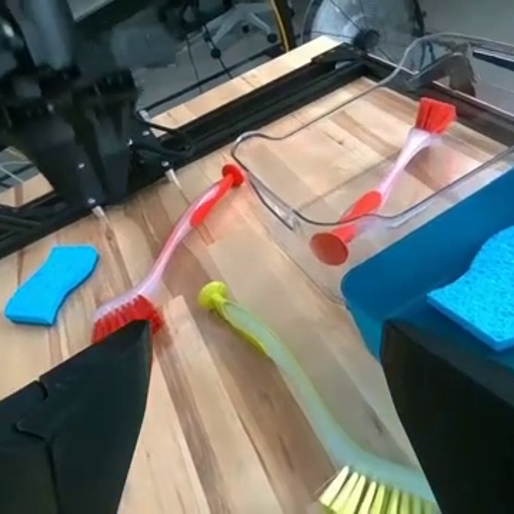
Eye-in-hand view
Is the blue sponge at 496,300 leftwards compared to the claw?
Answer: no
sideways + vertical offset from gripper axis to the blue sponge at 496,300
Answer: right 7.1 inches, then down 3.6 inches
